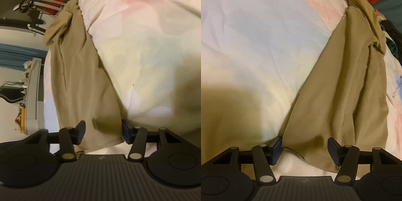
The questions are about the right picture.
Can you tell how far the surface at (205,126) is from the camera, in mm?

103

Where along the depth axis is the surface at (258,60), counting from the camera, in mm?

150

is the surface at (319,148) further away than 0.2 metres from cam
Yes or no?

no

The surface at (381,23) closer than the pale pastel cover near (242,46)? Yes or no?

no

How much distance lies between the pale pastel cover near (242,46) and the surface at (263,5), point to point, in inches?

3.8

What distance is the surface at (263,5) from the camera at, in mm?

174

